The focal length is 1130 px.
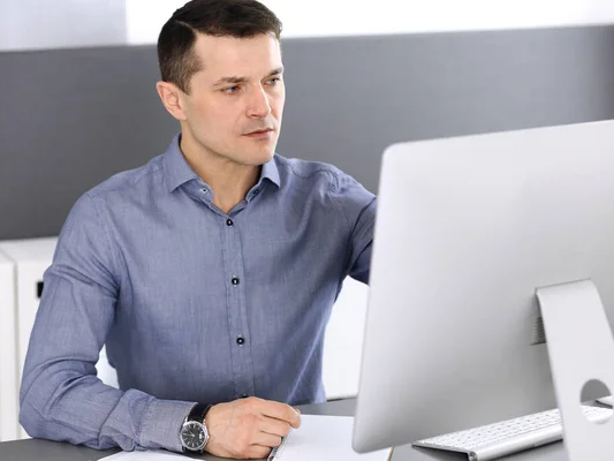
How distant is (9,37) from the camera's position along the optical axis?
329 cm

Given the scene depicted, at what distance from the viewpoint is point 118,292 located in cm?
213

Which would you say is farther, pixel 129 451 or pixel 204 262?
pixel 204 262

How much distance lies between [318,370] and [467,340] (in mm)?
935

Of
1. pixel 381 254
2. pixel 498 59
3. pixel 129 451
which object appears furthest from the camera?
pixel 498 59

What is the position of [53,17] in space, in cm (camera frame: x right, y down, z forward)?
(-75, -63, 332)

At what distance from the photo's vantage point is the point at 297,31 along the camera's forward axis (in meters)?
3.60

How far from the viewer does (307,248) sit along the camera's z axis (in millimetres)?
2254

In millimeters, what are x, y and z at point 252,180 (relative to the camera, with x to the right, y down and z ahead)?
(-107, -99, 2226)

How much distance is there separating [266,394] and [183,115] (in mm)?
569

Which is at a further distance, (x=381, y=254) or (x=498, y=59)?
(x=498, y=59)

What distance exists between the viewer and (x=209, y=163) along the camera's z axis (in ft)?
7.20

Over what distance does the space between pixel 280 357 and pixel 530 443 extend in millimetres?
620

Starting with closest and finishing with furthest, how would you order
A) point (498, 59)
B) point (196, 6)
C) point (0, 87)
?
point (196, 6), point (0, 87), point (498, 59)

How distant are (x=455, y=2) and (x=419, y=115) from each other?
1.32 feet

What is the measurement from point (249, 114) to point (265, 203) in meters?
0.23

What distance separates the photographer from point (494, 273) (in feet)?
4.70

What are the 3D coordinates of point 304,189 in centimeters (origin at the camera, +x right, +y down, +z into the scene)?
(0, -8, 231)

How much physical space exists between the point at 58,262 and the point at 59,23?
145cm

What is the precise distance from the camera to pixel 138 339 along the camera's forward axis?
7.13 feet

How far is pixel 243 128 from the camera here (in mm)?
2091

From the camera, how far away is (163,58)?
7.30 ft

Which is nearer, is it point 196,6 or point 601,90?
point 196,6
